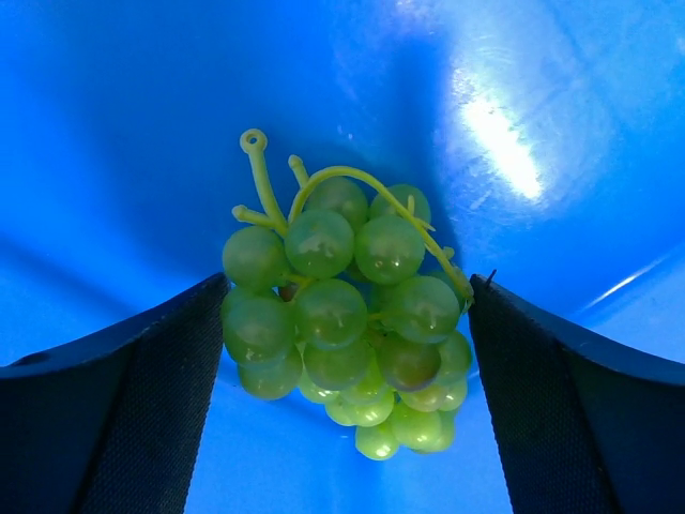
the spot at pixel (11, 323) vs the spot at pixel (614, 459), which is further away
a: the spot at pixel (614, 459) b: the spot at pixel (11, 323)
b
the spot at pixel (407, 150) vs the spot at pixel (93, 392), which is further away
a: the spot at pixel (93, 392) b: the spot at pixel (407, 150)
b
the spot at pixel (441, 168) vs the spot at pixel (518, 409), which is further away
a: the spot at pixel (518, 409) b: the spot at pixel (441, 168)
b
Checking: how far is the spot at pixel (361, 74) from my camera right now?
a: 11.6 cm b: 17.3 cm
a
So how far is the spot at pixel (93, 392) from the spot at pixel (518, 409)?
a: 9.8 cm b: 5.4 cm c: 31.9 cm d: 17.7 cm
a
